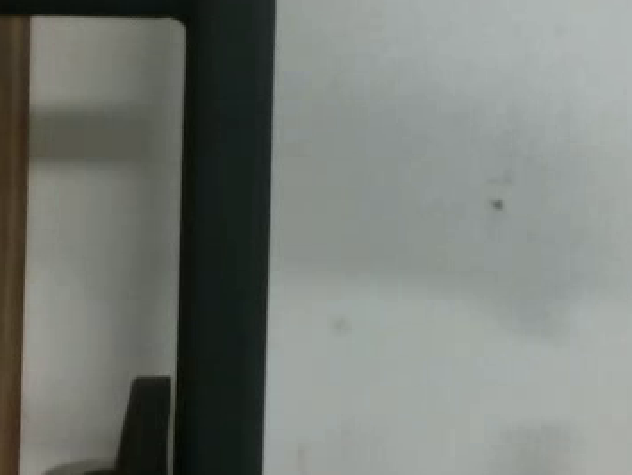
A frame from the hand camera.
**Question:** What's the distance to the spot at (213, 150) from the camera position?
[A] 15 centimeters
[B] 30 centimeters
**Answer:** [A] 15 centimeters

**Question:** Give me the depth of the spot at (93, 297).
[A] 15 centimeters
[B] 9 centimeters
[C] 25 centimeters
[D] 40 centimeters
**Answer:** [C] 25 centimeters

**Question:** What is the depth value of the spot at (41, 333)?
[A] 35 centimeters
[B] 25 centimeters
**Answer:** [B] 25 centimeters

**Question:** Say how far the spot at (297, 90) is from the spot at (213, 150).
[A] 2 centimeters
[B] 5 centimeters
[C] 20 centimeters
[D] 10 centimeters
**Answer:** [D] 10 centimeters

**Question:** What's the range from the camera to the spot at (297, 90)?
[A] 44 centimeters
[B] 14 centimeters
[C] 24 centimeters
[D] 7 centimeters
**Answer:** [C] 24 centimeters

